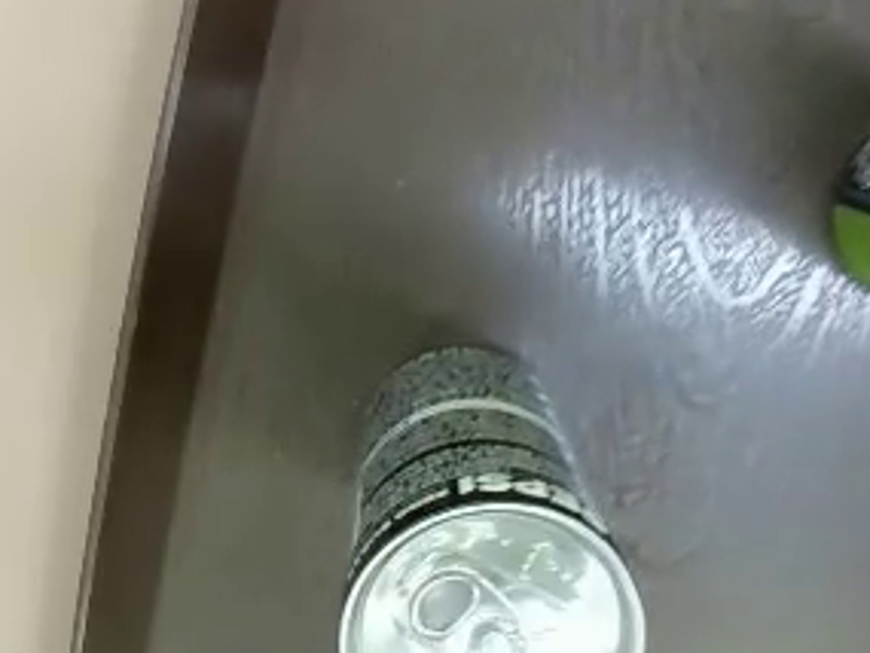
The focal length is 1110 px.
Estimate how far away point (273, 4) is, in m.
0.266
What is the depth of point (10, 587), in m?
0.322
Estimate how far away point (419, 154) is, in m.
0.278
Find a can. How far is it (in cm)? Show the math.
Pixel: (493, 617)
Edges: (352, 559), (621, 559)
Size in the image = 621 − 352 = 269 px
Actual size ≈ 4.5 cm
Distance = focal length × actual size ÷ size in the image = 1110 × 4.5 ÷ 269 = 18.6 cm
